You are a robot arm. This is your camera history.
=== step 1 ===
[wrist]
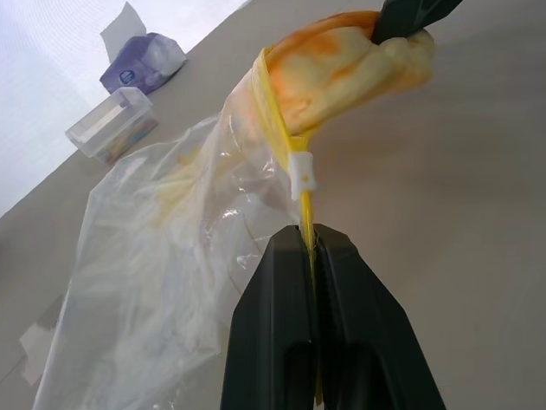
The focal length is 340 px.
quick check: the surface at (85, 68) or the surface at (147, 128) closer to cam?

the surface at (147, 128)

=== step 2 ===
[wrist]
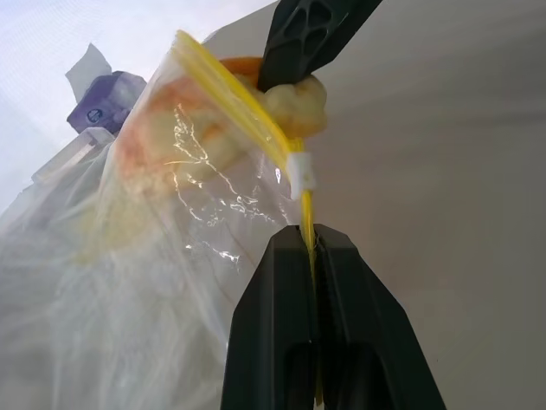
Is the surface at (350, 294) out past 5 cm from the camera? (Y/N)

Y

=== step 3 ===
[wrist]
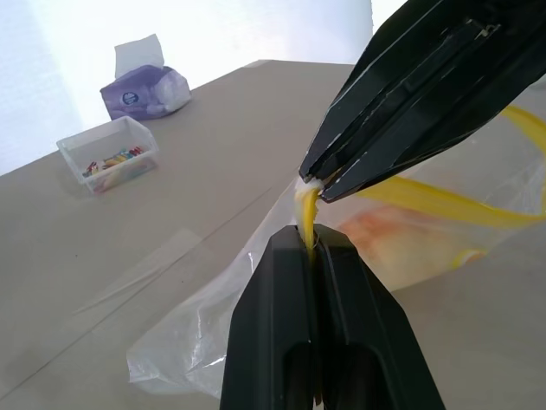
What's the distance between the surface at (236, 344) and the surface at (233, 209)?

around 27.0 cm

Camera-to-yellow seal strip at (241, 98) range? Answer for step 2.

around 11.0 cm

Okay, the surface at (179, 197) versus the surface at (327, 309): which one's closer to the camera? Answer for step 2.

the surface at (327, 309)

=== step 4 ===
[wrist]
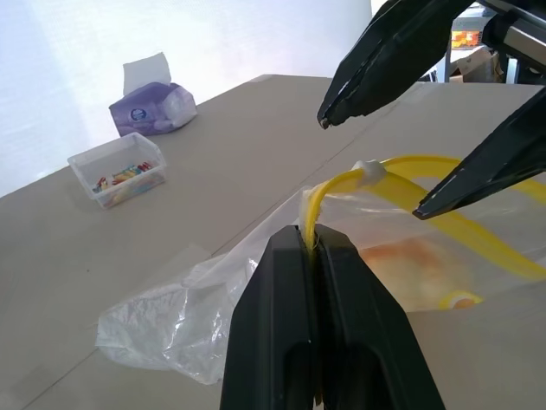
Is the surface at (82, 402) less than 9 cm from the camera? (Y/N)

N

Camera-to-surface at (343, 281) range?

around 6.7 cm

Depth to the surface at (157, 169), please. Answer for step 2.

around 14.8 cm

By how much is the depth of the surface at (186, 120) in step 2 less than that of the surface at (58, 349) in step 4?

11.8 cm

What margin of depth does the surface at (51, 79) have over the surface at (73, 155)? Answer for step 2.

around 24.4 cm

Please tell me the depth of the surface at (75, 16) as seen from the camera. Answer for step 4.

around 64.6 cm

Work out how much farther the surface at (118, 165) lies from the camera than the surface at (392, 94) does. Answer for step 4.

around 35.9 cm

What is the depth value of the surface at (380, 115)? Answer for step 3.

around 8.2 cm

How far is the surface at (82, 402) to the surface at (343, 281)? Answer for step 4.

around 23.1 cm

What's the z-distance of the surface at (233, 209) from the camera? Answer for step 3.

around 32.9 cm

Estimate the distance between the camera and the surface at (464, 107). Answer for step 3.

around 7.9 cm

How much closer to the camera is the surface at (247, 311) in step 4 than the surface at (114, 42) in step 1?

49.5 cm

